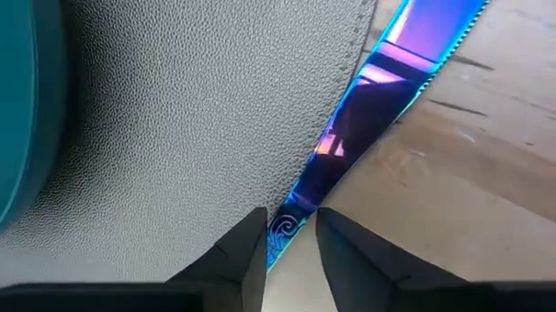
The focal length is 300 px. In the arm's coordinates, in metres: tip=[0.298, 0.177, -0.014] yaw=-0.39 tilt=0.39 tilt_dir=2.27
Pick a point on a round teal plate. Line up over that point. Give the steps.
Round teal plate: at (17, 50)
Going straight down, the gripper lands at: (293, 217)
Offset right in the picture ≈ -0.122 m
Offset up in the picture ≈ 0.065 m
Picture right, in the arm's axes = (cos(yaw), sin(yaw)) = (cos(-0.39), sin(-0.39)) = (0.925, -0.380)
Picture up, in the arm's axes = (-sin(yaw), cos(yaw)) = (0.380, 0.925)
Move = offset right × picture right + offset up × picture up = -0.122 × (0.925, -0.380) + 0.065 × (0.380, 0.925) = (-0.088, 0.106) m
Goal = tip + move = (0.298, 0.177) + (-0.088, 0.106) = (0.210, 0.283) m
Length of the move = √((-0.088)² + 0.106²) = 0.138 m
Lined up before the move (within 0.02 m)? 0.138 ≥ 0.02, so no
